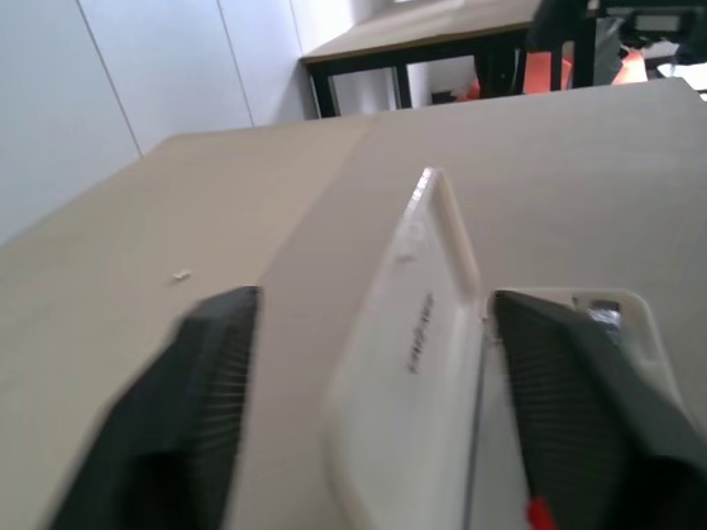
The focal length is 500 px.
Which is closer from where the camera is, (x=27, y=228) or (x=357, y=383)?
(x=357, y=383)

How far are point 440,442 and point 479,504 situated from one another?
3.1 cm

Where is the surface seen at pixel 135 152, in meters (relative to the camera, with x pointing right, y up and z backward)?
(-0.352, 0.182, -0.799)

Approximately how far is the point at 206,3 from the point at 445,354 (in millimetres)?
942

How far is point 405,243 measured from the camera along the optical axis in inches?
7.77

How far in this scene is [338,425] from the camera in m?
0.117

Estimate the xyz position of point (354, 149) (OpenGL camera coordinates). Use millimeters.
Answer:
(1, 150, -655)

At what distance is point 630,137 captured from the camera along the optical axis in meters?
0.521

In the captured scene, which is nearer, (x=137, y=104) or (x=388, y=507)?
(x=388, y=507)

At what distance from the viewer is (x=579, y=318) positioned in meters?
0.080

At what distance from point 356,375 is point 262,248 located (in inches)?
12.84

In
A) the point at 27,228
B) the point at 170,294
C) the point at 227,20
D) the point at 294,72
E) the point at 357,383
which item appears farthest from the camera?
the point at 294,72

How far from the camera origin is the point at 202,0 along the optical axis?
92.4cm

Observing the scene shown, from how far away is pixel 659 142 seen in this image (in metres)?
0.496

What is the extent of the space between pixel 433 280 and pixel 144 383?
6.85 inches

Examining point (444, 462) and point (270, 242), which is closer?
point (444, 462)

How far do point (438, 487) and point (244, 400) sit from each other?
125mm

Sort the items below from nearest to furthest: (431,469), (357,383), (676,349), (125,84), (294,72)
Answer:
(357,383)
(431,469)
(676,349)
(125,84)
(294,72)

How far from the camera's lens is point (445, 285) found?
24.8 centimetres

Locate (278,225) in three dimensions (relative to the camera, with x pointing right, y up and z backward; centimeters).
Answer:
(-7.2, 3.8, -48.2)

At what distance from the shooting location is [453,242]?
26.4 cm

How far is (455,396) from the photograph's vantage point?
0.743 ft

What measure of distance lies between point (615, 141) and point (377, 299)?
0.464m
